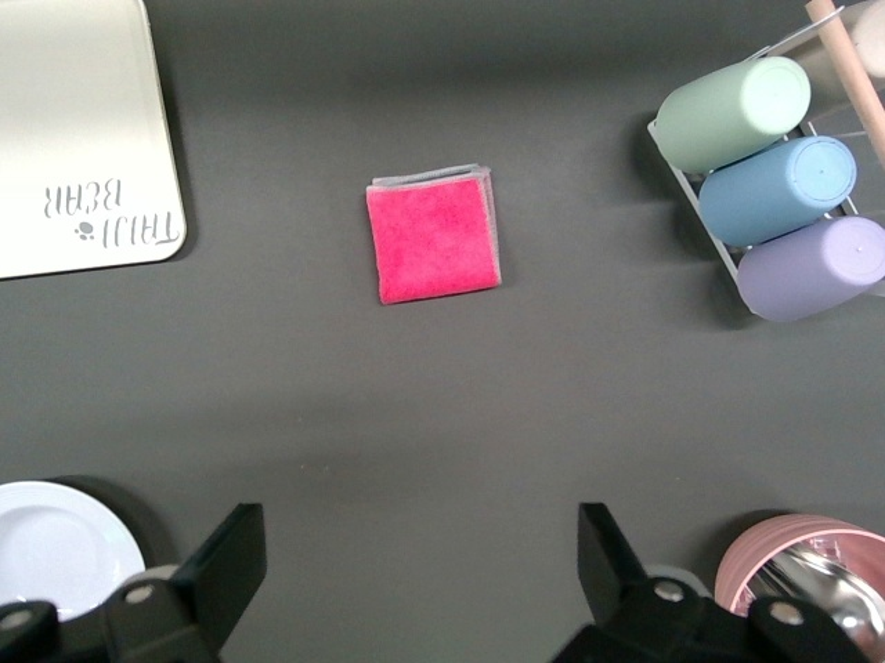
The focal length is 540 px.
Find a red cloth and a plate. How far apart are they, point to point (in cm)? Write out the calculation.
Red cloth: pixel (434, 234), depth ≈ 52.6 cm
Plate: pixel (69, 551), depth ≈ 59.2 cm
Difference in the image plane ≈ 53.4 cm
Depth difference = 59.2 - 52.6 = 6.6 cm
Straight-line distance = √(difference in the image plane² + depth difference²) = √(53.4² + 6.6²) = 53.8 cm
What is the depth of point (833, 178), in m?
0.39
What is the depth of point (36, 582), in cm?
59.8
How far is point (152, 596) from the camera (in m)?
0.10
